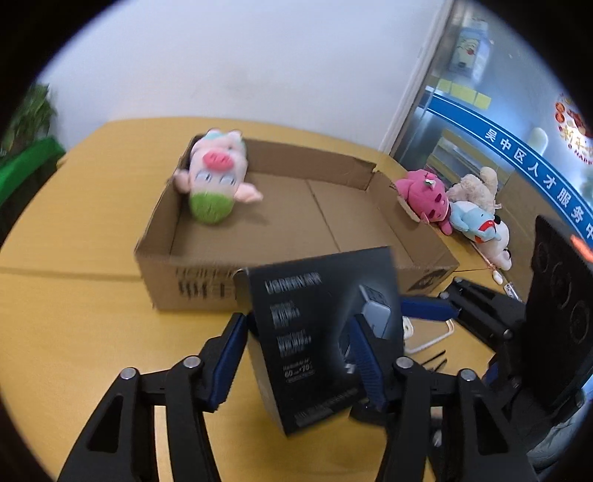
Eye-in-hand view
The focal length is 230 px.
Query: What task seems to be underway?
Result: Packing items into a cardboard box
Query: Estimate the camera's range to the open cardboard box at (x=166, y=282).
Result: 171 mm.
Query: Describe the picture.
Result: A black robotic gripper holds a black product box over a wooden table, near an open cardboard box with a pig plush in it and more plush toys to the right.
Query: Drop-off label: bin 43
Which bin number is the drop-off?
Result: Bin 43
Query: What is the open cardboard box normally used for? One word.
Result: Storage
